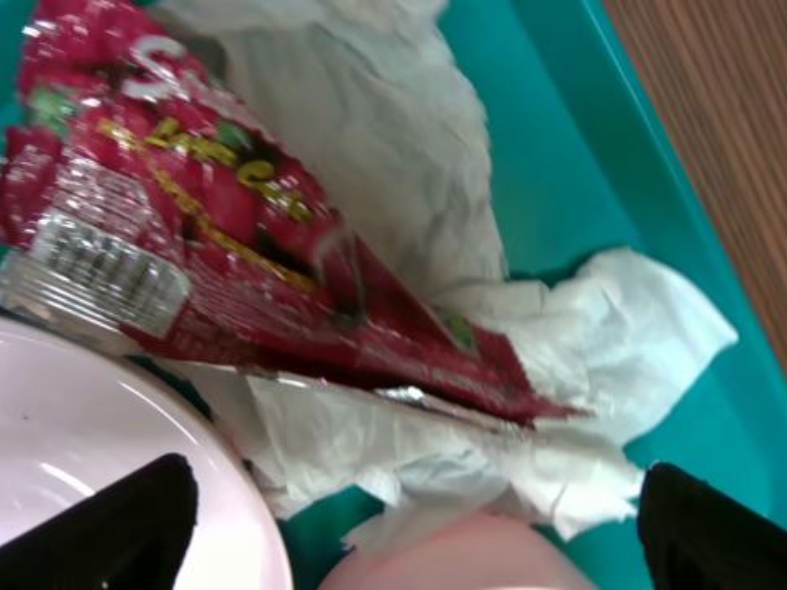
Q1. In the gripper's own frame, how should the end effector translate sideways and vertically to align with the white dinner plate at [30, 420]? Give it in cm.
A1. 10.6 cm to the left, then 2.1 cm down

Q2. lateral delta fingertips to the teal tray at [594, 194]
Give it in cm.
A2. 5.3 cm to the right

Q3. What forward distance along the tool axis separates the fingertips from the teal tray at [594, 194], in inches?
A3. around 3.4 in

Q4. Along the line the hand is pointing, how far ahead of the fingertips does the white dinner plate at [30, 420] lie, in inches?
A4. around 1.7 in

